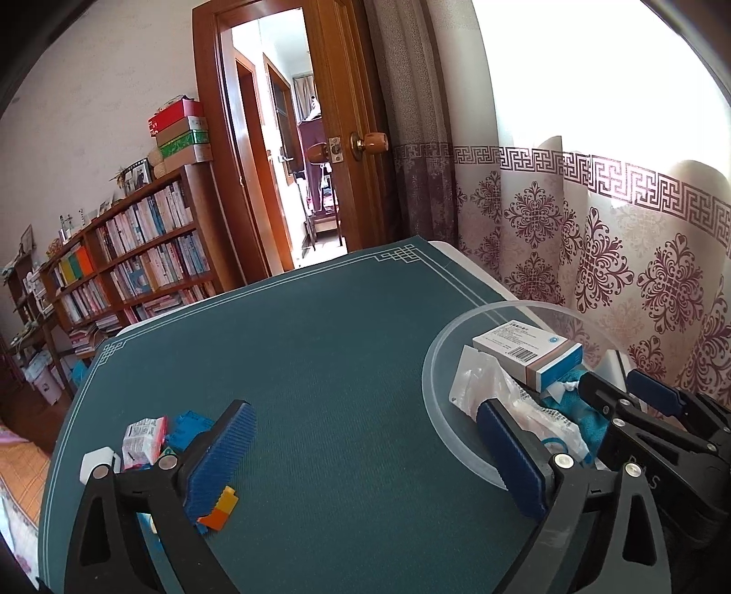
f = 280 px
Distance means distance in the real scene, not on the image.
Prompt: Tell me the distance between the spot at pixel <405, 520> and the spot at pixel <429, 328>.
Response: 222 millimeters.

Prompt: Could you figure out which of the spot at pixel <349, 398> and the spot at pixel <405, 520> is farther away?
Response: The spot at pixel <349, 398>.

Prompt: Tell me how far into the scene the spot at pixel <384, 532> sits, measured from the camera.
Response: 161 millimeters.

